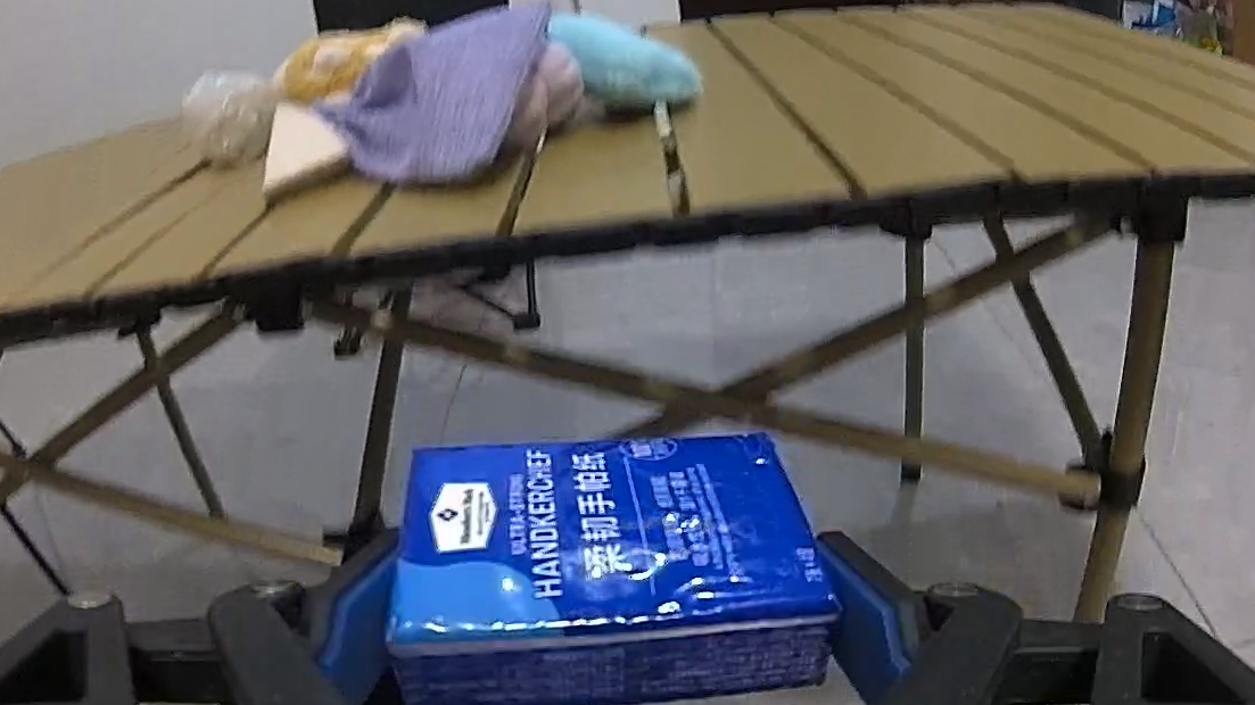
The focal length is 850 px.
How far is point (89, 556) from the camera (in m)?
0.936
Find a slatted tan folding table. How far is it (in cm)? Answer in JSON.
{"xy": [1013, 119], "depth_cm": 33.3}
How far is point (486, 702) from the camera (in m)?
0.117
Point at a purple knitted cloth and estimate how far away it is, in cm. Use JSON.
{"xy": [444, 102], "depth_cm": 33.2}
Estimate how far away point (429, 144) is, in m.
0.332
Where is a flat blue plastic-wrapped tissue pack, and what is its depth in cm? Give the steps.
Pixel: (614, 580)
Opposite edges: (391, 585), (828, 564)
Size in pixels = √((828 − 391)² + (585 − 564)²) = 438 px
True size ≈ 6.5 cm
Distance from the camera = focal length × true size / size in pixels = 850 × 6.5 / 438 = 12.6 cm
